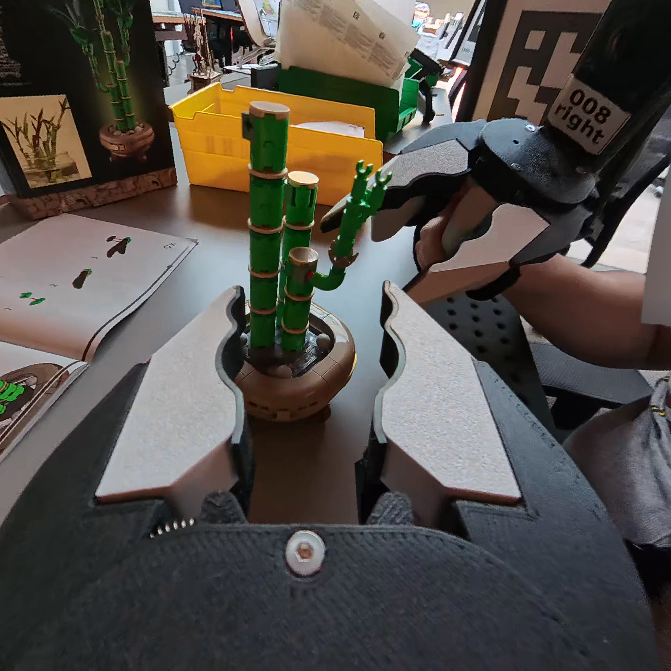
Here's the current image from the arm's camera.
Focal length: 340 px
The image puts the spot at 147,50 at a depth of 36.0 centimetres.
Of the spot at 624,589 and the spot at 429,27, the one with the larger depth is the spot at 429,27.
The spot at 286,112 is at a depth of 12.7 centimetres.
